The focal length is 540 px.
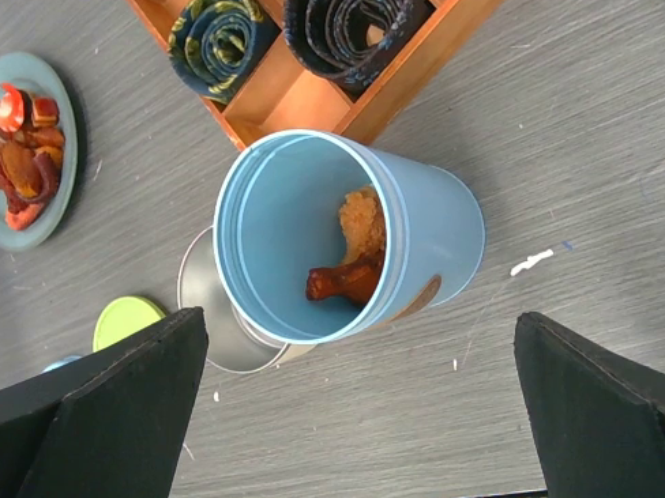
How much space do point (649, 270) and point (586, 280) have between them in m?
0.037

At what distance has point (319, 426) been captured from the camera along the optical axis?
1.450ft

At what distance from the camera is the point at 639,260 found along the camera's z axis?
1.041ft

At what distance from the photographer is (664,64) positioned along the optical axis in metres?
0.308

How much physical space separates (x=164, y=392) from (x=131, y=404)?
16 millimetres

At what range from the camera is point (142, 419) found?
0.368 feet

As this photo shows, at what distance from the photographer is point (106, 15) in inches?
22.08

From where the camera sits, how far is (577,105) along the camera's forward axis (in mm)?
334

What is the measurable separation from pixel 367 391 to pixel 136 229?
0.946 feet

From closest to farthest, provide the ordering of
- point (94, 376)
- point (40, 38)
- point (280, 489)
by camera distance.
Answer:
1. point (94, 376)
2. point (280, 489)
3. point (40, 38)

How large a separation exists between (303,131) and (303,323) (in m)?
0.103

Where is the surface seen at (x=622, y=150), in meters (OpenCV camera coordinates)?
(0.180, -0.061, 0.321)

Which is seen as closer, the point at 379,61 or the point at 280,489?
the point at 379,61

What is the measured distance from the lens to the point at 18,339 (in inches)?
25.93

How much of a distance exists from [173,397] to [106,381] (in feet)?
0.111

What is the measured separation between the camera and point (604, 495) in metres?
0.089

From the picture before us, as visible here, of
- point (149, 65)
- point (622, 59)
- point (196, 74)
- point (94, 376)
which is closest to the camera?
point (94, 376)

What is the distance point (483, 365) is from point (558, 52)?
0.216 m

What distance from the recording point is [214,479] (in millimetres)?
504

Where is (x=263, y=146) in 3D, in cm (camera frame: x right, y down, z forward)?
(-3.4, -5.1, 27.0)

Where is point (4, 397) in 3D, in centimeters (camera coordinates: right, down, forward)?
(-5.3, 2.4, 8.9)

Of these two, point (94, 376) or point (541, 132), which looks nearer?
point (94, 376)

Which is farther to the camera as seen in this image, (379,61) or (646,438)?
(379,61)
